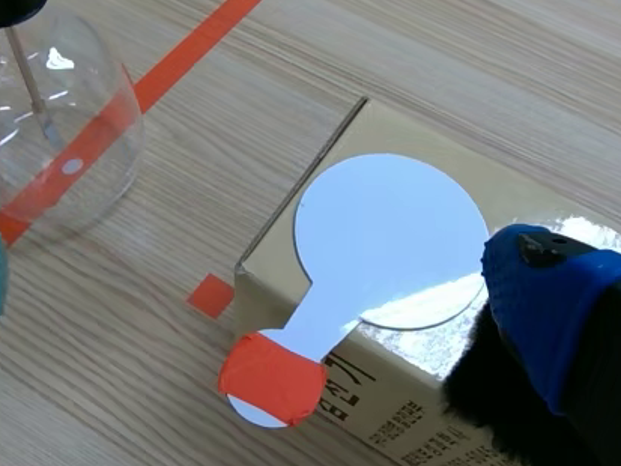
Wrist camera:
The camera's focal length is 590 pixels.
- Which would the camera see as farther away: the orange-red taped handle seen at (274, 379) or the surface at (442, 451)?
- The surface at (442, 451)
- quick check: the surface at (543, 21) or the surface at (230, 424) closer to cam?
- The surface at (230, 424)
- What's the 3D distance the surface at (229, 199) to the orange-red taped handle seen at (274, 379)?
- 17.4 cm
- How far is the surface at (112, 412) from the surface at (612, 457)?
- 23.9 cm
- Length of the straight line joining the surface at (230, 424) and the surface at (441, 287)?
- 13.2 cm
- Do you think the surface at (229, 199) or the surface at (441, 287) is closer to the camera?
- The surface at (441, 287)
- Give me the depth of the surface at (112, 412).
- 27.3 cm
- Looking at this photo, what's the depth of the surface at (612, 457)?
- 8.3 cm
